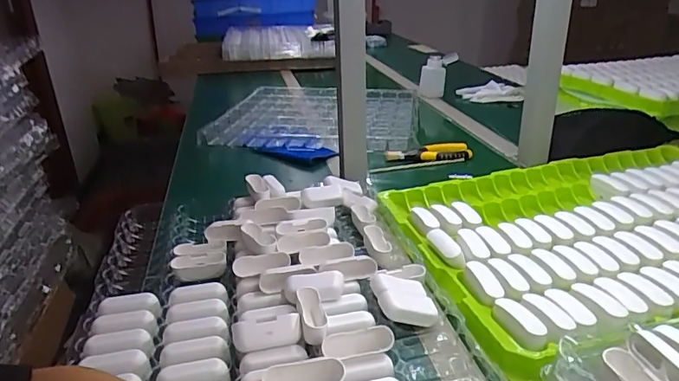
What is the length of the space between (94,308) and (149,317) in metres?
0.066

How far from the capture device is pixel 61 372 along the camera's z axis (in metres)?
0.314

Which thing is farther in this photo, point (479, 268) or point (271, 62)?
point (271, 62)

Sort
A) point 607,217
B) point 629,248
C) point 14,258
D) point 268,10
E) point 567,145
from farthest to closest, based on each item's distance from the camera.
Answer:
1. point 268,10
2. point 14,258
3. point 567,145
4. point 607,217
5. point 629,248

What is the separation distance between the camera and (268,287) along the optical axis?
545 millimetres

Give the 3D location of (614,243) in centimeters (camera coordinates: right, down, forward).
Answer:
(33.4, 6.5, 59.9)

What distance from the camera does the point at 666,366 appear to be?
34.3cm

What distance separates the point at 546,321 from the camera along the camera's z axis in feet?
1.565

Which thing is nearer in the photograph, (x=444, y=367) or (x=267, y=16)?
(x=444, y=367)

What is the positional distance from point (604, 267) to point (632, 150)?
408mm

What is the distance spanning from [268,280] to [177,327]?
0.105 meters

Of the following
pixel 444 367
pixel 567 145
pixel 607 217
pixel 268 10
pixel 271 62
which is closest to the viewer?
pixel 444 367

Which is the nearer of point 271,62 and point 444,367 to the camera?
point 444,367

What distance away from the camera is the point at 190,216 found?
2.412ft

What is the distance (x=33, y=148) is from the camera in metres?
1.076

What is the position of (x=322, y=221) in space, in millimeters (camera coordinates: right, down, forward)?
(-22, 39, 630)

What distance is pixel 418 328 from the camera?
1.684 feet

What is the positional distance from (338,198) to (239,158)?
0.374m

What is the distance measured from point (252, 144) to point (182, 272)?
0.510 metres

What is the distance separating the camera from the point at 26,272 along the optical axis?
1.047m

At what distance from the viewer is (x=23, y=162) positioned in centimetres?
104.5

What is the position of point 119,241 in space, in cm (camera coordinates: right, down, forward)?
(-30.0, 6.9, 67.3)

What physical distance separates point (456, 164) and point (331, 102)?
1.536ft
